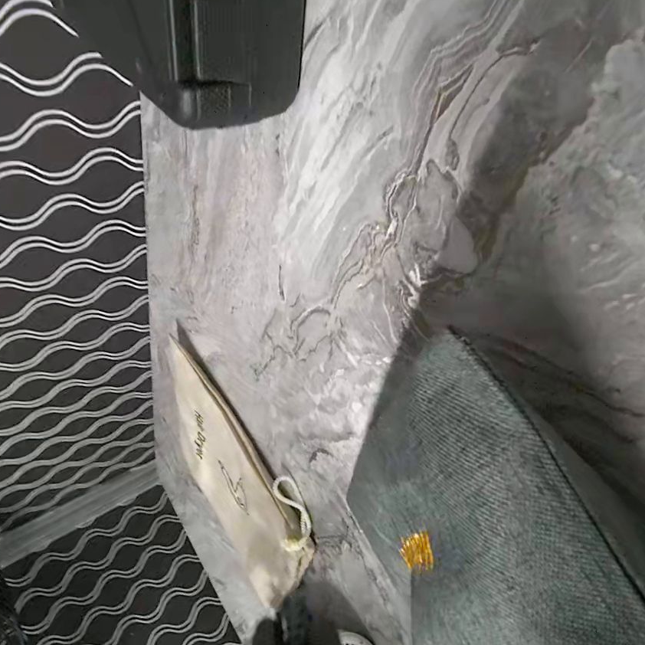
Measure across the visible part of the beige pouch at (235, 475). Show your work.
True size: about 24.7 cm
Opposite edges: (170, 356), (295, 585)
Apparent size = sqrt((295 - 170)^2 + (585 - 356)^2) = 261 px
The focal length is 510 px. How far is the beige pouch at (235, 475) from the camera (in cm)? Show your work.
Distance = focal length * true size / apparent size = 510 * 24.7 / 261 = 48.3 cm
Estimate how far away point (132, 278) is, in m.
0.624
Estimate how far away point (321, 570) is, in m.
0.445
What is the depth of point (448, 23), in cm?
17.4
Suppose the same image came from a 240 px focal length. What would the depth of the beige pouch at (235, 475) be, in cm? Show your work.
Distance = focal length * true size / apparent size = 240 * 24.7 / 261 = 22.7 cm
